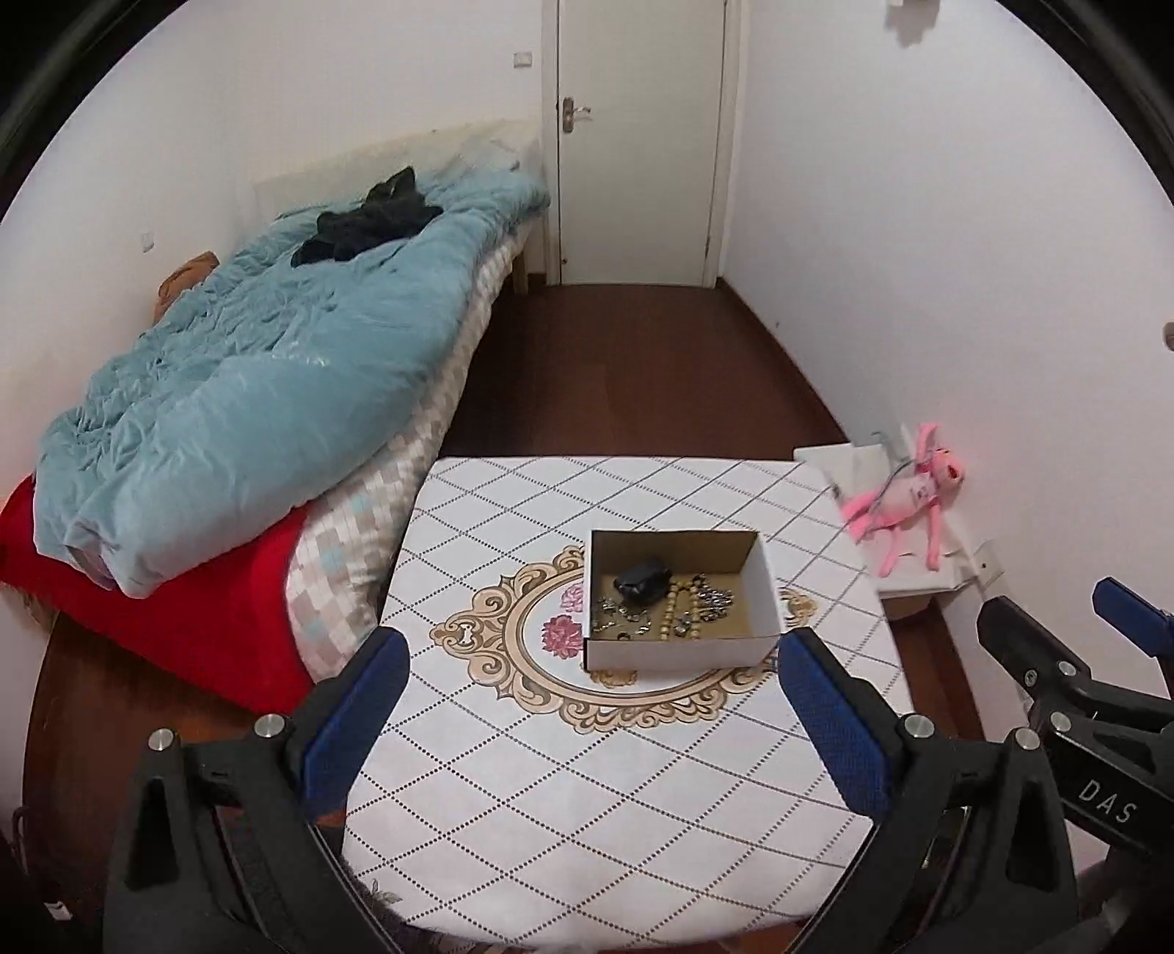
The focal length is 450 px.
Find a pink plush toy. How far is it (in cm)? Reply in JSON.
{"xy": [910, 500], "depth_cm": 79.8}
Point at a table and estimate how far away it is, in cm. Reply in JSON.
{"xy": [587, 770], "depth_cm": 33.7}
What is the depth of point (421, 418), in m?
0.669
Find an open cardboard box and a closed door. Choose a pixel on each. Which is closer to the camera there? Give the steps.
Open cardboard box: at (763, 587), depth ≈ 40.8 cm
Closed door: at (638, 139), depth ≈ 163.7 cm
Depths: 40.8 < 163.7
Closer: open cardboard box
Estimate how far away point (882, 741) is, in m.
0.061
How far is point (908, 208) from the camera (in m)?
0.729
